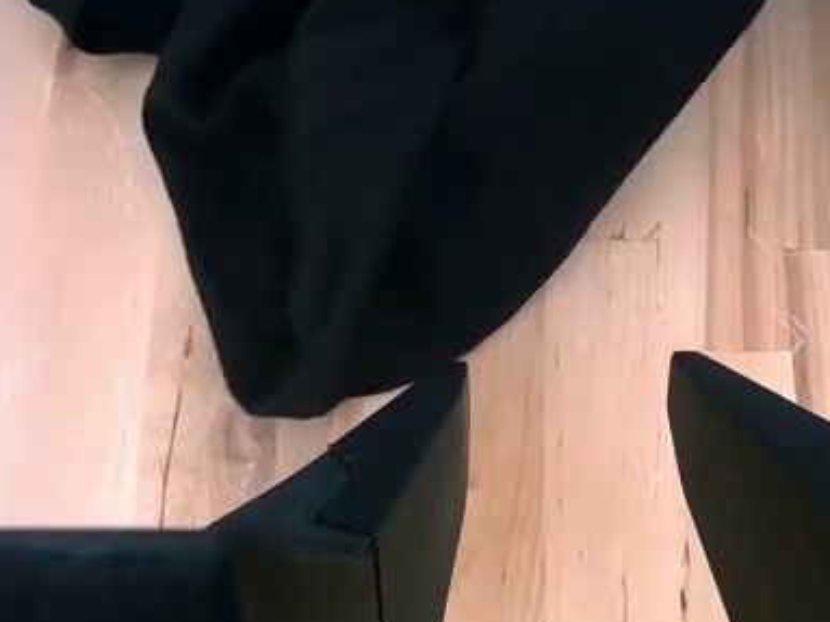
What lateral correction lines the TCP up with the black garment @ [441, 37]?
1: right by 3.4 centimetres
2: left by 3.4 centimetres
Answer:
2
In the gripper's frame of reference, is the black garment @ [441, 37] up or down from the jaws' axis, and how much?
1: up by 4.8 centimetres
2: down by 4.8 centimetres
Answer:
1
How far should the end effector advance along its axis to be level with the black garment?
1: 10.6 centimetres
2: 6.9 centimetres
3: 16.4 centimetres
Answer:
3
